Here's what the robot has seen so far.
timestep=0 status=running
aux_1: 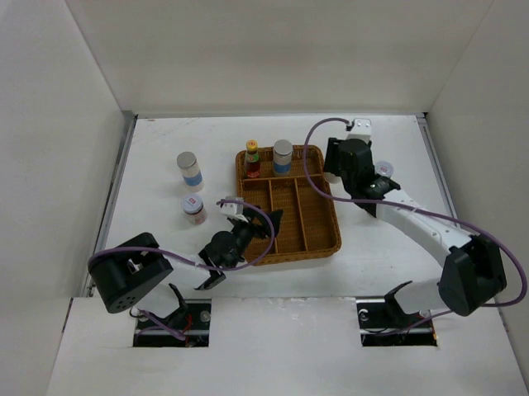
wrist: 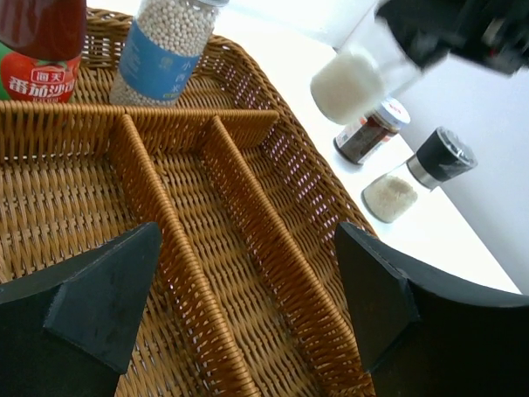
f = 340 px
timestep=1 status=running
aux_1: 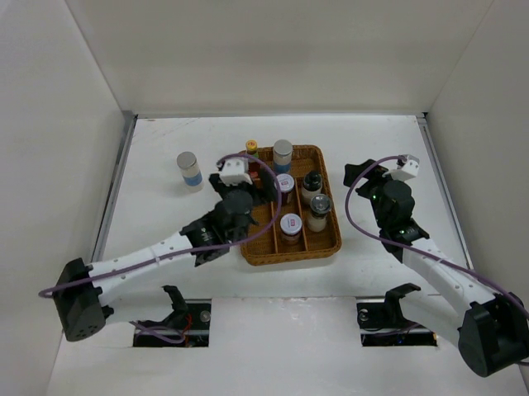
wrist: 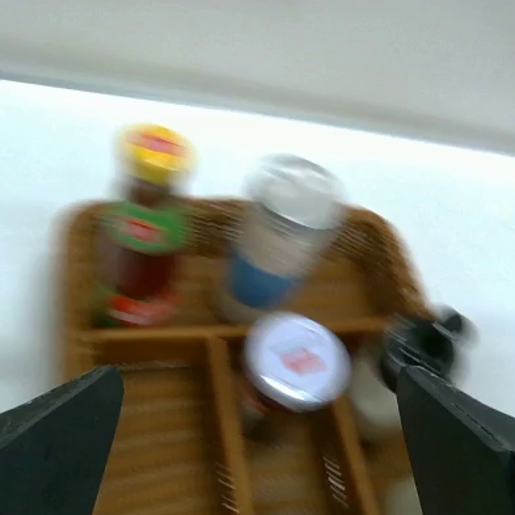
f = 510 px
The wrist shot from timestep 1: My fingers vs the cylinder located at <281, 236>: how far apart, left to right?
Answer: Right 1.0 cm
